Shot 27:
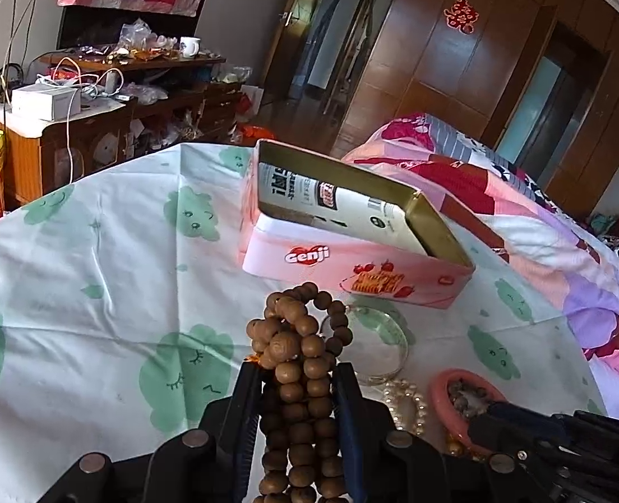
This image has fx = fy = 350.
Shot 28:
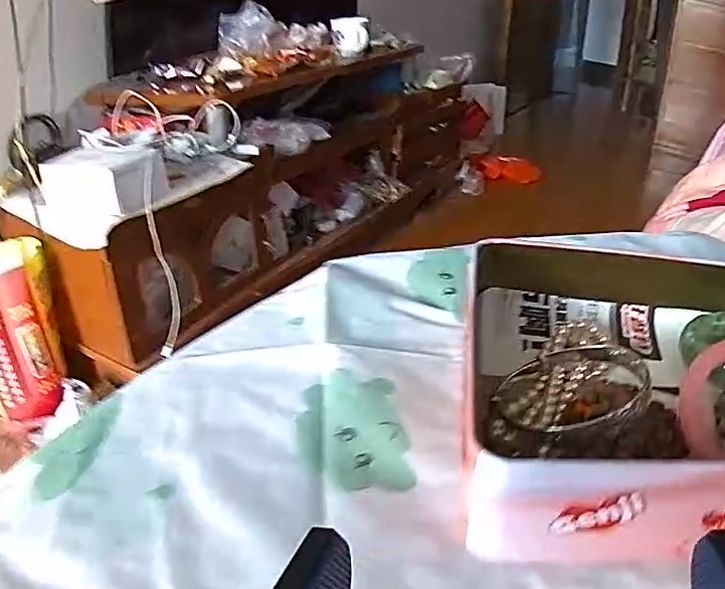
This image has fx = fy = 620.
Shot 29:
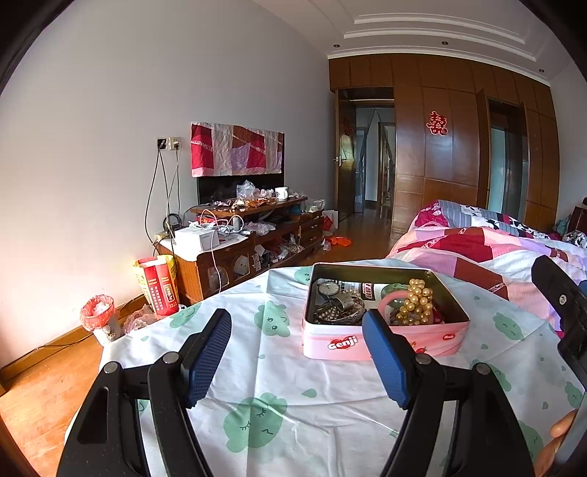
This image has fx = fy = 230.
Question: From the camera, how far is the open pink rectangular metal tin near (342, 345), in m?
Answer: 0.212 m

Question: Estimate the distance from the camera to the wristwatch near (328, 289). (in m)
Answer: 0.320 m

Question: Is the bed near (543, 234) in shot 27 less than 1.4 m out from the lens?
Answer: yes

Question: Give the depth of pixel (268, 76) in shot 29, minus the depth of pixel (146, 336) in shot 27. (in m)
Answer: 1.525 m

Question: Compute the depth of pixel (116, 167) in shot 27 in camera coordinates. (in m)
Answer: 0.281 m

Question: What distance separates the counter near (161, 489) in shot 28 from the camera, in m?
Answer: 0.216 m

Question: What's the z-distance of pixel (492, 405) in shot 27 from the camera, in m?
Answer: 0.173 m

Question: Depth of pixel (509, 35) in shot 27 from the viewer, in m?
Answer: 2.181 m

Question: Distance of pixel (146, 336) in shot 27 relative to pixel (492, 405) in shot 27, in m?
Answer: 0.205 m

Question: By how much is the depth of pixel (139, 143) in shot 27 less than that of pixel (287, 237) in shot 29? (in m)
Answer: 0.468 m

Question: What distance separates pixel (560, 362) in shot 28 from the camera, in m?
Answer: 0.273 m

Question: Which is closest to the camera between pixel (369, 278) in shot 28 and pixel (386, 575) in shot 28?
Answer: pixel (386, 575) in shot 28

